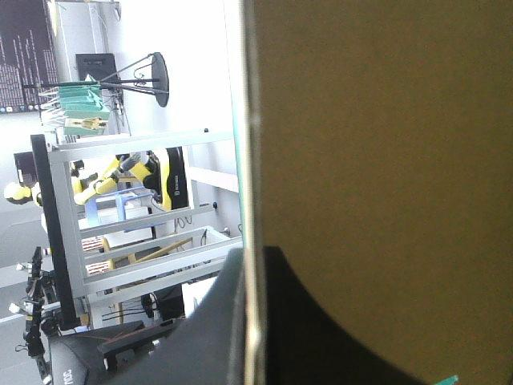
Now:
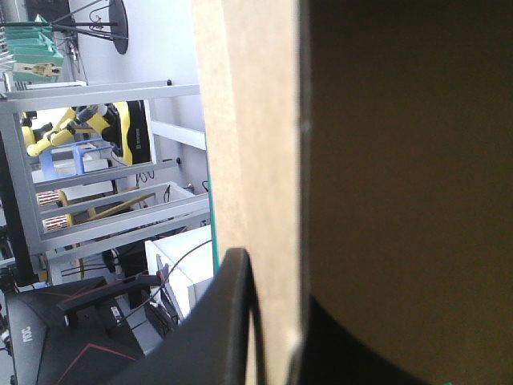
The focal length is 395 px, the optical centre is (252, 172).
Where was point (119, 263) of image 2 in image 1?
[157, 308]
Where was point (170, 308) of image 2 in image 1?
hidden
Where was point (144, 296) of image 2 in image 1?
hidden
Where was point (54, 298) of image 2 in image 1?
[95, 342]
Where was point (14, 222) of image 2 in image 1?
[60, 267]
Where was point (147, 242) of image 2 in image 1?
[184, 285]
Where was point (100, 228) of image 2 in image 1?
[139, 271]
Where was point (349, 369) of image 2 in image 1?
on the gripper
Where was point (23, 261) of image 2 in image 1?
[67, 304]
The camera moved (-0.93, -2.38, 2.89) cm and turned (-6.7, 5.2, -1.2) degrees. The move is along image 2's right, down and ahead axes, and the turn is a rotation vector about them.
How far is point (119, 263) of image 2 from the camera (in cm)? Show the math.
In image 1: (157, 308)
Lens distortion: small
With the camera's turn undone = (157, 308) rotated by (6.7, -5.2, 1.2) degrees = (120, 259)
Parallax in y = 259 - 263 = -4 px, too small to triangulate
Depth ≈ 252.3 cm
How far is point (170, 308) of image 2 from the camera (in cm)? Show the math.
In image 1: hidden, so can't triangulate
Depth ≈ 166.0 cm
